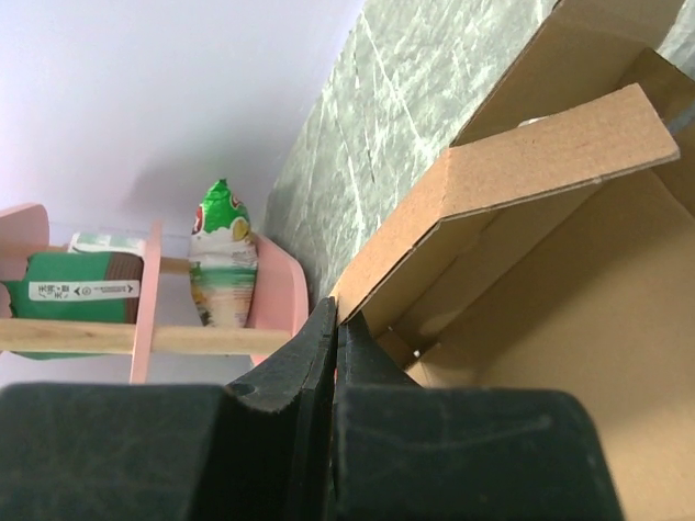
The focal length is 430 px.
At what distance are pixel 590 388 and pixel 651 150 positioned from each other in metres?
0.138

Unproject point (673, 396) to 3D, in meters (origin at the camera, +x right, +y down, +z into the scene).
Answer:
(0.127, 0.053, 0.164)

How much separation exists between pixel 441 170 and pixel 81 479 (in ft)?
0.349

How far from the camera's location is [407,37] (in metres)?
0.396

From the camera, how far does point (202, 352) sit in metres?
0.471

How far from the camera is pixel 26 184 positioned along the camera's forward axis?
737mm

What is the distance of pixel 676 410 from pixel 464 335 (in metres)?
0.103

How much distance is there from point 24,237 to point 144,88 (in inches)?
10.11

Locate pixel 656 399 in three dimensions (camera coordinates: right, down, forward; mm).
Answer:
(123, 56, 169)

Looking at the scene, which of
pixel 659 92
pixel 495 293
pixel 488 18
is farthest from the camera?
pixel 488 18

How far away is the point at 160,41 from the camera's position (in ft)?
1.752

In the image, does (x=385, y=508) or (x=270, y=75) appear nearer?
(x=385, y=508)

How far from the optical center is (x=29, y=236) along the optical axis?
1.975 ft

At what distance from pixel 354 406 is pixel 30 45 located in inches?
26.62

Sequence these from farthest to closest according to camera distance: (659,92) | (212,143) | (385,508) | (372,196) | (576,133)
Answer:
(212,143) → (372,196) → (659,92) → (576,133) → (385,508)

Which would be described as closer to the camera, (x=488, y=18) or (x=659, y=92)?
(x=659, y=92)

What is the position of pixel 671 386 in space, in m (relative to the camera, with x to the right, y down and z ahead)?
(0.127, 0.049, 0.165)

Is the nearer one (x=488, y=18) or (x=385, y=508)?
(x=385, y=508)

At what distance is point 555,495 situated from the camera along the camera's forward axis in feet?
0.095

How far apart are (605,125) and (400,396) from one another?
9.5 cm

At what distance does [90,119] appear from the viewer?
631mm

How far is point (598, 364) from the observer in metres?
0.189

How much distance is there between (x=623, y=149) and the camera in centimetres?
9.3
